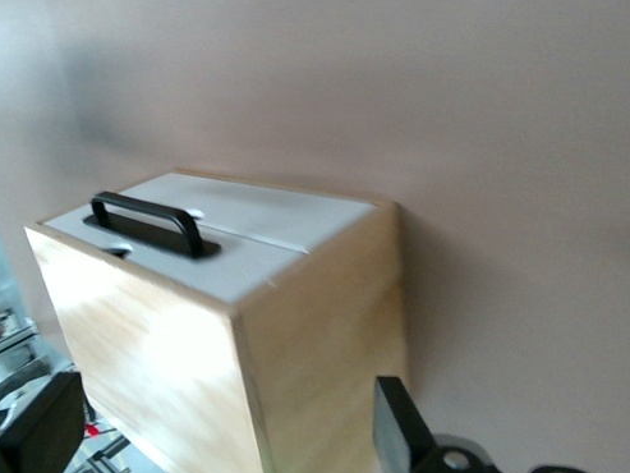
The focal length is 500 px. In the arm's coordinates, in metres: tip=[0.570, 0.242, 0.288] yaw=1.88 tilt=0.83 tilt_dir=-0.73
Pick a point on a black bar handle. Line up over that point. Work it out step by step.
Black bar handle: pixel (101, 200)
Going straight down, the gripper lands at: (525, 146)
Error right in the image ≈ -0.325 m
Error up in the image ≈ -0.096 m
Image right, in the arm's axes = (cos(yaw), sin(yaw)) = (cos(1.88), sin(1.88)) = (-0.304, 0.953)
Image up, in the arm's axes = (-sin(yaw), cos(yaw)) = (-0.953, -0.304)
Move = error right * image right + error up * image up = -0.325 * (-0.304, 0.953) + (-0.096) * (-0.953, -0.304) = (0.190, -0.281) m
Goal = tip + move = (0.570, 0.242) + (0.190, -0.281) = (0.760, -0.039) m
Length of the move = sqrt(0.190^2 + (-0.281)^2) = 0.339 m
Lined up already (within 0.02 m)? 0.339 >= 0.02, so no
